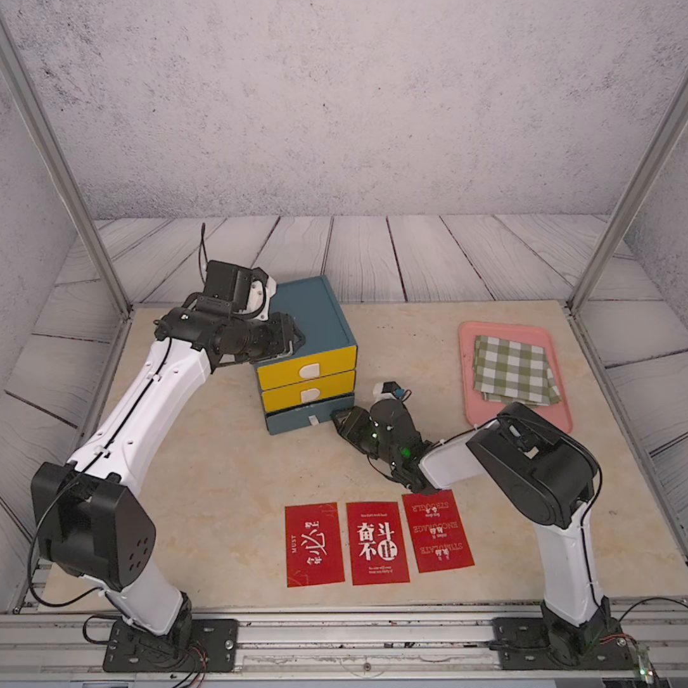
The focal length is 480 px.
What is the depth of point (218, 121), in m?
0.92
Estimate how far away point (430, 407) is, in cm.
104.8
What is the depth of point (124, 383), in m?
1.09
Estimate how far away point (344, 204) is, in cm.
106.3
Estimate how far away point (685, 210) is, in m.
0.90
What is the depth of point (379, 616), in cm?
78.0
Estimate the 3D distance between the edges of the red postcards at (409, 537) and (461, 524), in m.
0.10
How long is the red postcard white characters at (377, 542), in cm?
14.2
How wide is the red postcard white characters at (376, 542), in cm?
10.1
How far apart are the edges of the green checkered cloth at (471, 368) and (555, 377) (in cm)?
18.3
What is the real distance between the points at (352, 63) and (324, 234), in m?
0.37
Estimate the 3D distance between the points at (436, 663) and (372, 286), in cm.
81.1
